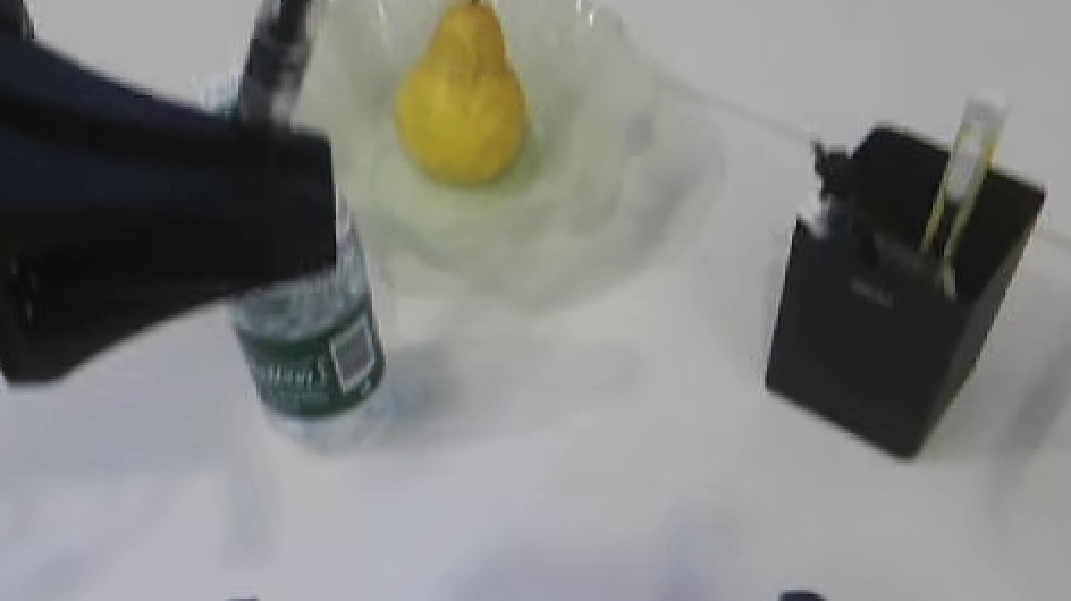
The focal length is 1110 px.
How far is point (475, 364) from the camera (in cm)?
55.0
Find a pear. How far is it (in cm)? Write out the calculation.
Pixel: (464, 94)
Edge pixels: (435, 31), (485, 186)
Size in pixels = sqrt((485 - 435)^2 + (186 - 31)^2) = 163 px
Actual size: about 8.4 cm
Depth = focal length * actual size / size in pixels = 1110 * 8.4 / 163 = 57.2 cm
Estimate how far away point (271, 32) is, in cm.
20.8
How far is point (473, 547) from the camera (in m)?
0.486
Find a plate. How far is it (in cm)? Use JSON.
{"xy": [618, 166], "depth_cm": 62.4}
